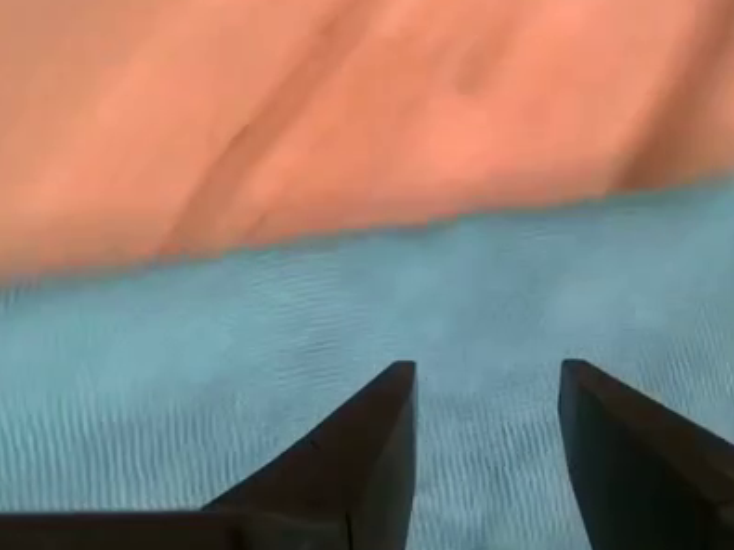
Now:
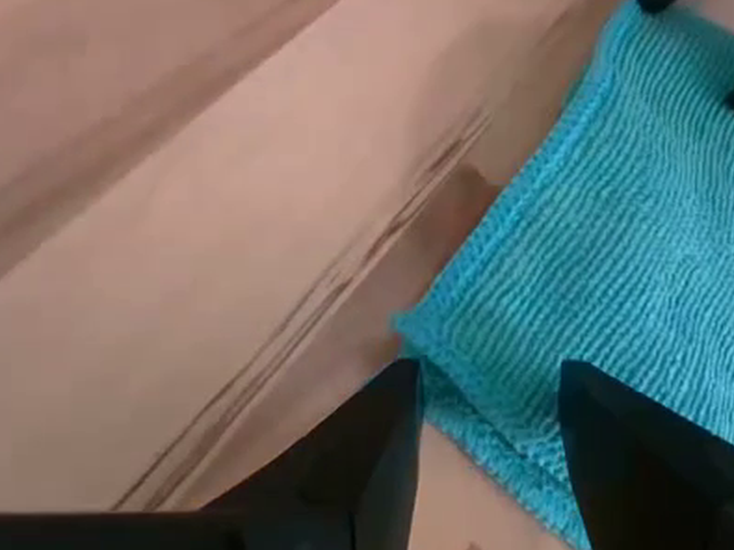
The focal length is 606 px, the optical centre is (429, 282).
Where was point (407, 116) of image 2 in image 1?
out of view
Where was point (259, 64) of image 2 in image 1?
out of view
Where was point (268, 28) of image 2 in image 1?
out of view
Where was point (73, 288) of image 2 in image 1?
out of view
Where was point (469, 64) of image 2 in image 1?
out of view
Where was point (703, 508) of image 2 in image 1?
on the gripper
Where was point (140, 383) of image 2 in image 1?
out of view
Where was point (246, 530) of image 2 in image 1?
on the gripper
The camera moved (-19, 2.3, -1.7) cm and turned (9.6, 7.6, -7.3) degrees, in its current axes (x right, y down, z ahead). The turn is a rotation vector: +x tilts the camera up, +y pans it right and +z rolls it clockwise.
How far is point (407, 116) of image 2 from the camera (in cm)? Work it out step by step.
In image 1: out of view, so can't triangulate
Depth ≈ 12.9 cm
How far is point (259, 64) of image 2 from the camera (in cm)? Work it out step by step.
In image 1: out of view, so can't triangulate
Depth ≈ 12.0 cm
